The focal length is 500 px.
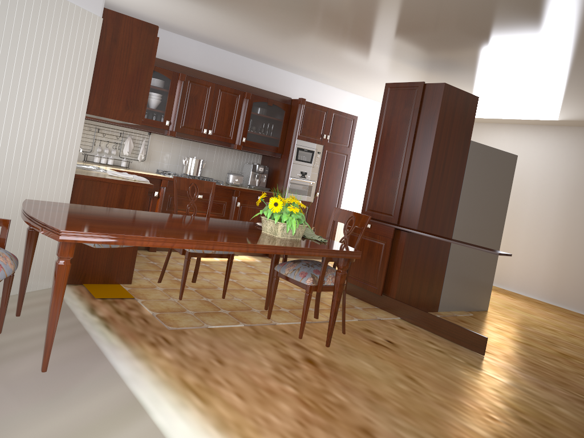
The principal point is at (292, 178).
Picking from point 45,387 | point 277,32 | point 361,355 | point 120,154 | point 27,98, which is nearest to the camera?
point 45,387

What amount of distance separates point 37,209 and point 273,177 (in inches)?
174

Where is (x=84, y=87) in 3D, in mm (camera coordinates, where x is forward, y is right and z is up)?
(3533, -1457, 639)

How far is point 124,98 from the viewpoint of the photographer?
3.81m

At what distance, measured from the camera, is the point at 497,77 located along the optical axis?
513 centimetres

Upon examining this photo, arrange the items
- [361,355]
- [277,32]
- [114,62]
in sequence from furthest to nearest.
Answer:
[277,32]
[114,62]
[361,355]

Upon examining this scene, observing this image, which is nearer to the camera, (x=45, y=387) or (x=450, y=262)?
(x=45, y=387)

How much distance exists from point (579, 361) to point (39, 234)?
4355mm

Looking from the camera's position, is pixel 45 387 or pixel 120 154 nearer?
pixel 45 387

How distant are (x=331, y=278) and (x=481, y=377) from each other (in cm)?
135

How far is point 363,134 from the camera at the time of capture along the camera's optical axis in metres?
7.85

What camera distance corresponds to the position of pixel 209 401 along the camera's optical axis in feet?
7.73

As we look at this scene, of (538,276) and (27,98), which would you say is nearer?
(27,98)

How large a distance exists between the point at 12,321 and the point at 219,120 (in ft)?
11.1

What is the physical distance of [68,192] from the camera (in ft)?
11.7

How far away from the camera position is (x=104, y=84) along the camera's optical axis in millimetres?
3716

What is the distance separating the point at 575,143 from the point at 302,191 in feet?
12.6

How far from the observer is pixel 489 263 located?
5.50m

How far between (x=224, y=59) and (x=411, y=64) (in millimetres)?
2338

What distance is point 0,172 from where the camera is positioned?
305 centimetres

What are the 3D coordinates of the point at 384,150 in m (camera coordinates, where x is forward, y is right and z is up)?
(5.12, 0.94, 0.28)

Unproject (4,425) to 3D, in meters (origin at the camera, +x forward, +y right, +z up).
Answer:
(1.88, -1.07, -0.92)

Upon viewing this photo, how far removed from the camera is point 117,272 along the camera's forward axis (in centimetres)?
393
